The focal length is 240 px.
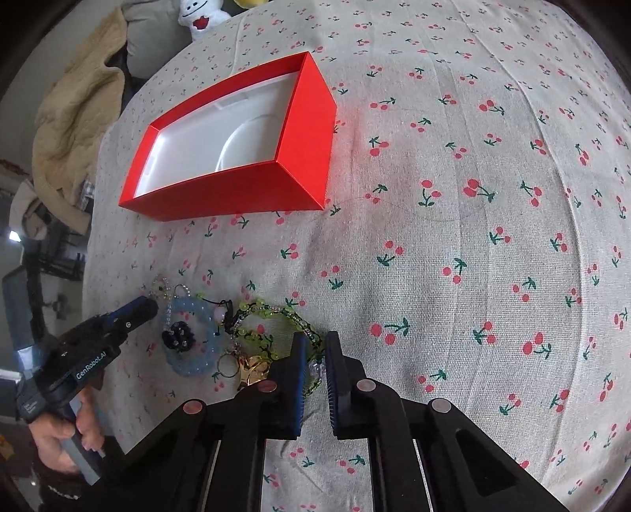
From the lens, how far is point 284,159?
9.8 centimetres

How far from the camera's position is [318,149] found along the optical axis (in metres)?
0.129

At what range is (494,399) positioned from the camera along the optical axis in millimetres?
84

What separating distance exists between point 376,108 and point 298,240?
0.110m

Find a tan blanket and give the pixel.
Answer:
[75,106]

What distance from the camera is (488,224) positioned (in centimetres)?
9.8

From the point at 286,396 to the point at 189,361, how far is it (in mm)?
126

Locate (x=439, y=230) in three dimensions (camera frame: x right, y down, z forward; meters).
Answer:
(0.061, -0.023, 0.109)

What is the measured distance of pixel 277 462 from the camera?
0.115m

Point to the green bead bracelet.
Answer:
(276, 309)

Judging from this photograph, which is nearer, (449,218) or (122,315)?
(449,218)

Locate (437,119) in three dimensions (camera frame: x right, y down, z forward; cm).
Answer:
(7.8, -10.2, 11.9)

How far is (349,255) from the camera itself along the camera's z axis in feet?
0.416

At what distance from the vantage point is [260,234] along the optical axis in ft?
0.516

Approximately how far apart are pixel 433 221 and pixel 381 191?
0.114ft

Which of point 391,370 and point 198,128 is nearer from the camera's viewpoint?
point 391,370

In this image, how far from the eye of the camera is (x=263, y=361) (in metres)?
0.137

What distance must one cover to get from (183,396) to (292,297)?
0.127 m
